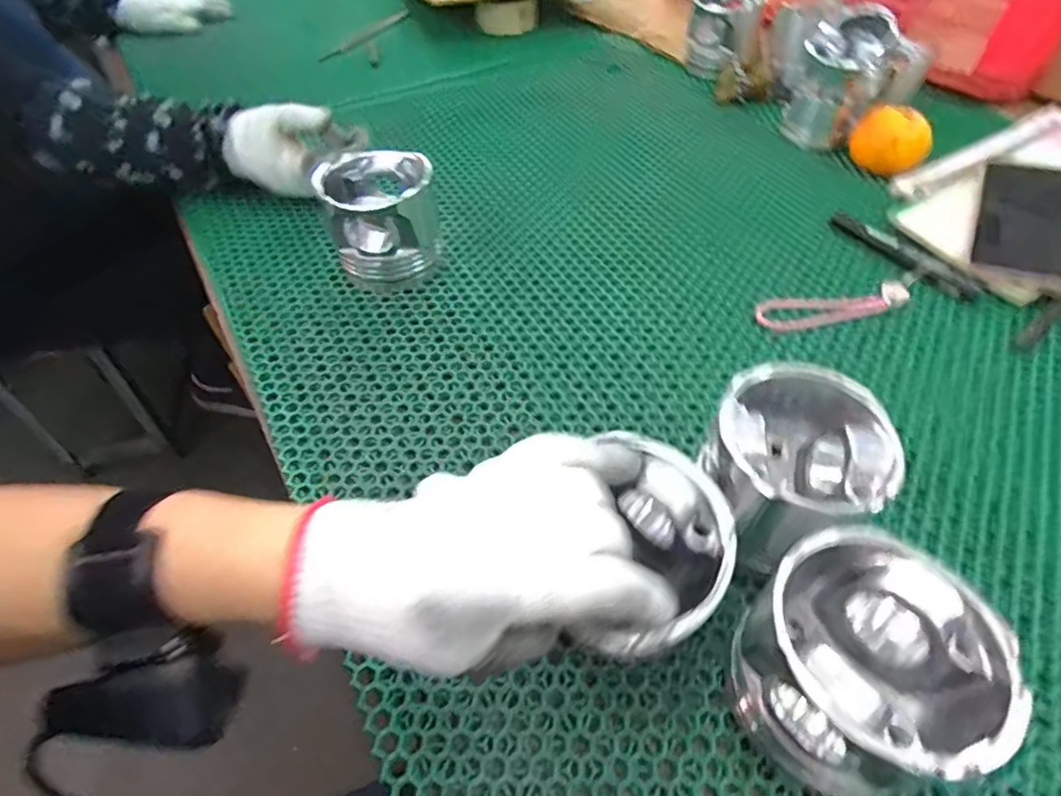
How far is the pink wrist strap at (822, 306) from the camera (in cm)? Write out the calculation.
Edges: (754, 320), (910, 296)
Real size ≈ 13.3 cm
Size in pixels = √((910 - 754)² + (320 - 296)²) = 158 px
Focal length ≈ 580 px
Depth = focal length · real size / size in pixels = 580 · 13.3 / 158 = 48.8 cm
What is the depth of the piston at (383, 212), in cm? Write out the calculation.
Edges: (378, 149), (378, 290)
Real size ≈ 12.4 cm
Size in pixels = 290 - 149 = 141 px
Depth = focal length · real size / size in pixels = 580 · 12.4 / 141 = 51.0 cm
